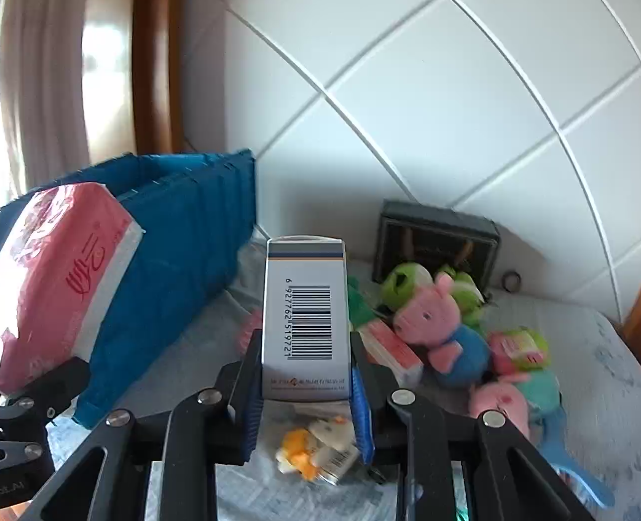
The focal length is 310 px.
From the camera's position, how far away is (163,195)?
0.379 m

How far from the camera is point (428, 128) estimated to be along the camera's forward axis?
0.646 m

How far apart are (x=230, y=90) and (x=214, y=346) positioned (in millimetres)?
682

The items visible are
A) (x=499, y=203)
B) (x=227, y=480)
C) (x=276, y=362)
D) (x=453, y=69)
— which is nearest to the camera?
(x=276, y=362)

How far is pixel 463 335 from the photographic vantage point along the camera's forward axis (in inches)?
17.19

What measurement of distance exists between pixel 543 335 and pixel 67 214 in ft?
2.658

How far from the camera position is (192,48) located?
710mm

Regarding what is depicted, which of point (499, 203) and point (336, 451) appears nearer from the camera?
point (336, 451)

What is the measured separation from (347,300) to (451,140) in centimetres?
67.9

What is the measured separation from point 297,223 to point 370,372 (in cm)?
80.0

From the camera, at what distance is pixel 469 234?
599 millimetres

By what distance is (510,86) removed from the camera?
20.60 inches

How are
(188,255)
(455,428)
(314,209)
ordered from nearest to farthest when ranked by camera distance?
1. (455,428)
2. (188,255)
3. (314,209)

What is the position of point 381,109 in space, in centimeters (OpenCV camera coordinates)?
(14.9, -36.0, 66.1)

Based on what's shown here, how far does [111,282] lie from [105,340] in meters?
0.231

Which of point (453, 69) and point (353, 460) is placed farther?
point (453, 69)

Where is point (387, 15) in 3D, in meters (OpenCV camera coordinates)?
(0.168, -0.576, 0.539)

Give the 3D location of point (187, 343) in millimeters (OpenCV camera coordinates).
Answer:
(-247, 156, 519)

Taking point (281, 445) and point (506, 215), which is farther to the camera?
point (506, 215)

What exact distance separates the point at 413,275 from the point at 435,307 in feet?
0.398

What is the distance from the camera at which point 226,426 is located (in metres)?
0.069

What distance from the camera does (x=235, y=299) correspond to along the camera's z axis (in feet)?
2.127

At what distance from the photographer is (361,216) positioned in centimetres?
80.0
